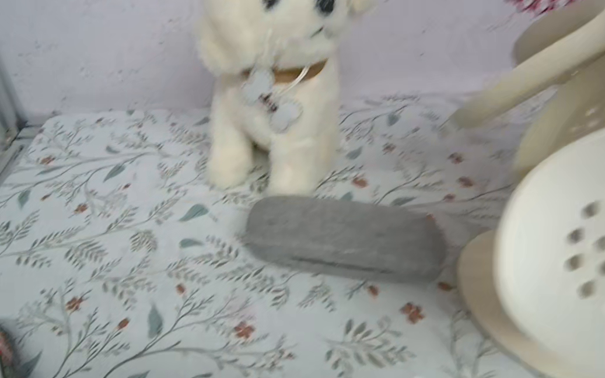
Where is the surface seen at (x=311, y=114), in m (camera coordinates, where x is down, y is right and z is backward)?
(-0.060, 0.005, -0.346)

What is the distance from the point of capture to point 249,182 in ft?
1.323

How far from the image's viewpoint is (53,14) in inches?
18.71

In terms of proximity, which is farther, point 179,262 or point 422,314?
point 179,262

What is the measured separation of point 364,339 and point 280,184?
0.151 m

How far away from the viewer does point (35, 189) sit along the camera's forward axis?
38.1 cm

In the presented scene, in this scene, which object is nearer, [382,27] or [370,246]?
[370,246]

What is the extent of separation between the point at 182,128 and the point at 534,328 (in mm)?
410

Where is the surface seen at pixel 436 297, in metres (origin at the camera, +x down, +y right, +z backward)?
(0.077, 0.098, -0.307)

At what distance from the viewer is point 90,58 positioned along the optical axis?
50.8cm

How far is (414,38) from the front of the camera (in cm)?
55.6

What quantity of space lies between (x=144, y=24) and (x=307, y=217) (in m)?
0.351

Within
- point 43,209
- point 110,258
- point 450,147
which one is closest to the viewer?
point 110,258

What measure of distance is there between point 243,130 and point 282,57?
0.093 m

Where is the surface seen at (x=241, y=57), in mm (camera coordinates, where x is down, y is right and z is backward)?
(-93, -48, -300)

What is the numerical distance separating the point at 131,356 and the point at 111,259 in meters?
0.094

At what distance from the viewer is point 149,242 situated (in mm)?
333

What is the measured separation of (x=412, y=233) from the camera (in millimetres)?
318

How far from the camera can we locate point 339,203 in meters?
0.336

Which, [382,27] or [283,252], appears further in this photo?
[382,27]

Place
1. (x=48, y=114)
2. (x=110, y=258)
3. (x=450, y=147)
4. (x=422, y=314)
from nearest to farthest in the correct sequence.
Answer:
(x=422, y=314) → (x=110, y=258) → (x=450, y=147) → (x=48, y=114)

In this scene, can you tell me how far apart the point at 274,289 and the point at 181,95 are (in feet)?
1.137

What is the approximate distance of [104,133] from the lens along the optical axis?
468 mm
